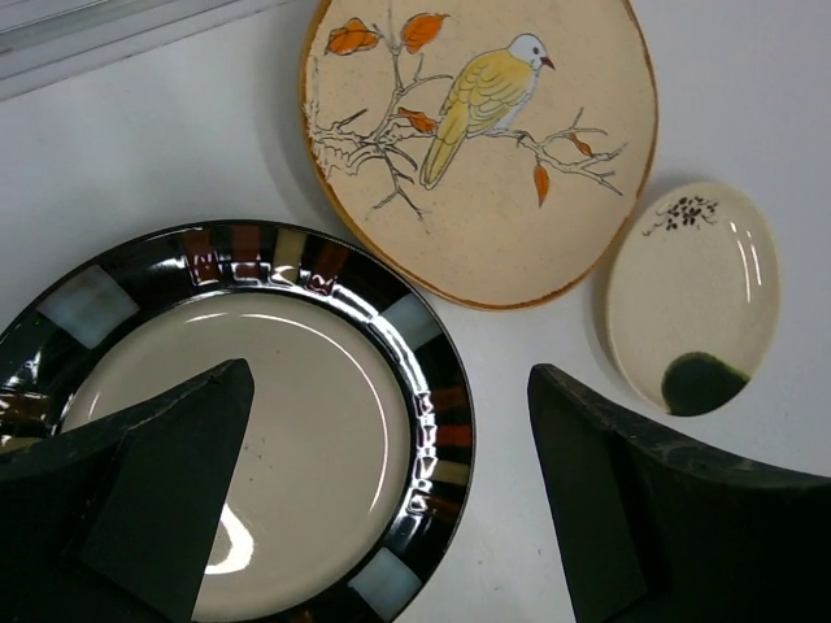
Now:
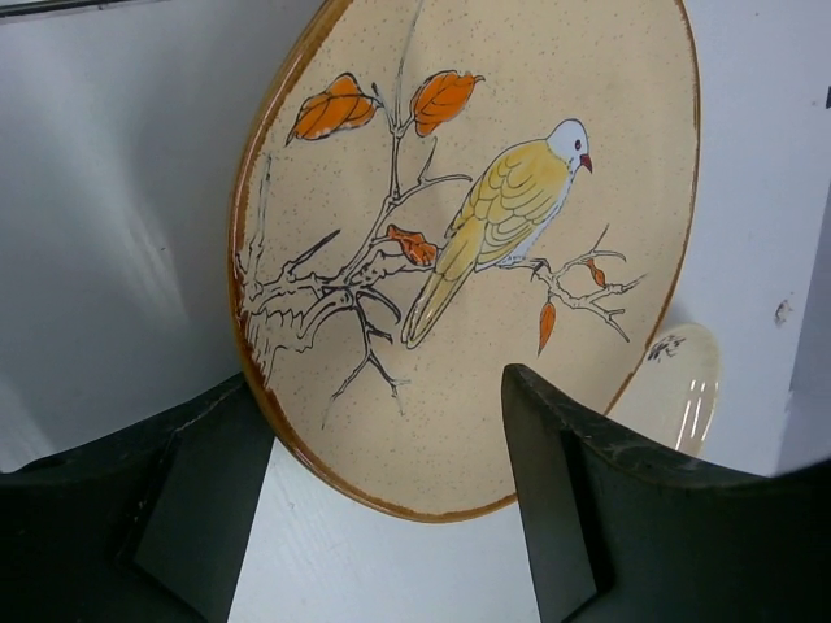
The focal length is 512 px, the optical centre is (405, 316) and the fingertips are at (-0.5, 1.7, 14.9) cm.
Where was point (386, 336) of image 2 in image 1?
[409, 178]
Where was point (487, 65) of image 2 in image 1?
[449, 6]
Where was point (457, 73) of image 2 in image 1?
[429, 14]
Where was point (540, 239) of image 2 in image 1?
[518, 116]
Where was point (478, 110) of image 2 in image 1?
[449, 35]
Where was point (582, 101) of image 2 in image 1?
[531, 21]
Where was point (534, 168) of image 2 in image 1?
[500, 67]
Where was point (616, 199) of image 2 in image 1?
[583, 87]
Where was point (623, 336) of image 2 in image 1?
[617, 192]
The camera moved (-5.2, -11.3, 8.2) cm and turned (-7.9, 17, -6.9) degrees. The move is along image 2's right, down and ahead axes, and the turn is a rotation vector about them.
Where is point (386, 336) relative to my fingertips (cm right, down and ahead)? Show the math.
Same point in image 1: (409, 178)
Lens distortion: small
Without the rotation = (409, 178) rotated by (7.9, -17, 6.9) degrees = (272, 83)
Disparity in y = 83 − 336 = -253 px
Pixels from centre = 83 − 316 = -233 px
Depth = (focal length × move down − pixels from centre × move ahead) / disparity = (512 × (-11.3) − (-233) × 8.2) / (-253) = (-5785.6 − (-1910.6)) / (-253) = -3875 / (-253) = 15.3 cm
Right of the camera = (x − centre x) × depth / focal length = (386 − 405) × 15.3 / 512 = -0.6 cm
Down from the camera = (y − centre y) × depth / focal length = (336 − 316) × 15.3 / 512 = 0.6 cm
From the fingertips = (right, down, depth) − fingertips = (-0.6, 0.6, 15.3) − (-0.5, 1.7, 14.9) = (-0.1, -1.1, 0.4) cm
Between the fingers? maybe
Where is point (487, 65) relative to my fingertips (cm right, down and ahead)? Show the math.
Same point in image 1: (449, 6)
Lens distortion: small
Without the rotation = (449, 6) rotated by (7.9, -17, 6.9) degrees = (338, -104)
Disparity in y = -104 − 65 = -169 px
Pixels from centre = -104 − 316 = -420 px
Depth = (focal length × move down − pixels from centre × move ahead) / disparity = (512 × (-11.3) − (-420) × 8.2) / (-169) = (-5785.6 − (-3444)) / (-169) = -2341.6 / (-169) = 13.9 cm
Right of the camera = (x − centre x) × depth / focal length = (487 − 405) × 13.9 / 512 = 2.2 cm
Down from the camera = (y − centre y) × depth / focal length = (65 − 316) × 13.9 / 512 = -6.8 cm
From the fingertips = (right, down, depth) − fingertips = (2.2, -6.8, 13.9) − (-0.5, 1.7, 14.9) = (2.7, -8.5, -1.0) cm
Between the fingers? no
